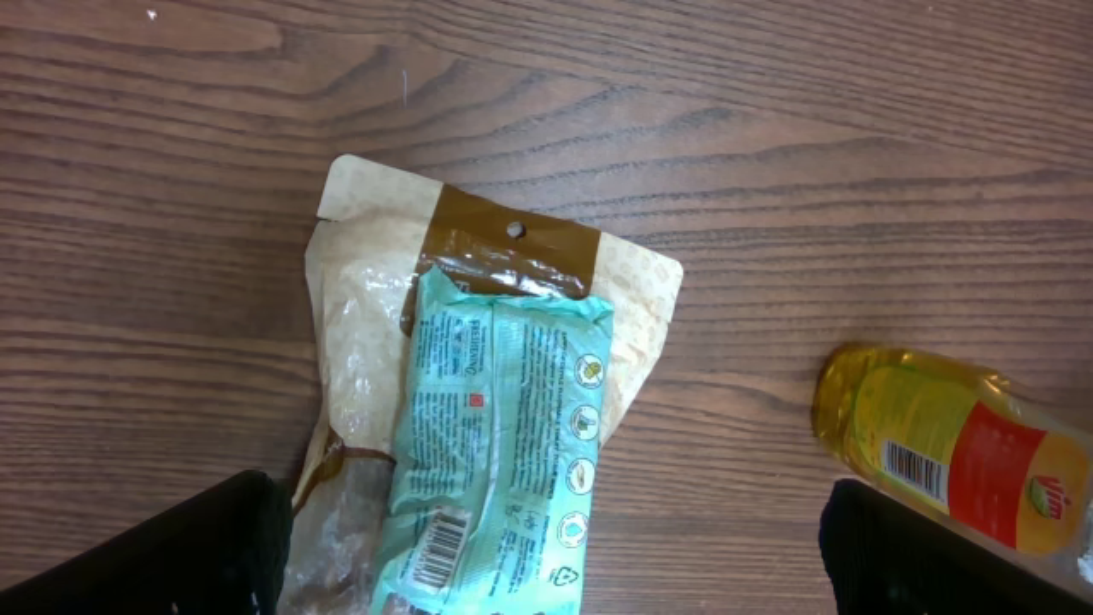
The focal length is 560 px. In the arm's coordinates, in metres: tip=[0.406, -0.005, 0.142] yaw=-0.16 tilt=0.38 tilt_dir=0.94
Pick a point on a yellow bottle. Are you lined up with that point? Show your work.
Yellow bottle: at (962, 450)
Going straight down, the gripper lands at: (492, 366)
Error right in the image ≈ 0.176 m
Error up in the image ≈ -0.031 m
Image right, in the arm's axes = (cos(yaw), sin(yaw)) = (cos(-0.16), sin(-0.16)) = (0.987, -0.159)
Image up, in the arm's axes = (-sin(yaw), cos(yaw)) = (0.159, 0.987)
Move = error right · image right + error up · image up = 0.176 · (0.987, -0.159) + (-0.031) · (0.159, 0.987) = (0.169, -0.059) m
Target = tip + move = (0.406, -0.005) + (0.169, -0.059) = (0.575, -0.064) m
Length of the move = √(0.169² + (-0.059)²) = 0.179 m
Lined up (within 0.02 m)? 0.179 ≥ 0.02, so no
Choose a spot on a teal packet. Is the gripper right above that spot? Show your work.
Teal packet: at (484, 545)
Going straight down, the gripper lands at: (492, 366)
Error right in the image ≈ -0.004 m
Error up in the image ≈ -0.062 m
Image right, in the arm's axes = (cos(yaw), sin(yaw)) = (cos(-0.16), sin(-0.16)) = (0.987, -0.159)
Image up, in the arm's axes = (-sin(yaw), cos(yaw)) = (0.159, 0.987)
Move = error right · image right + error up · image up = -0.004 · (0.987, -0.159) + (-0.062) · (0.159, 0.987) = (-0.014, -0.061) m
Target = tip + move = (0.406, -0.005) + (-0.014, -0.061) = (0.392, -0.066) m
Length of the move = √((-0.014)² + (-0.061)²) = 0.063 m
Lined up (within 0.02 m)? 0.063 ≥ 0.02, so no
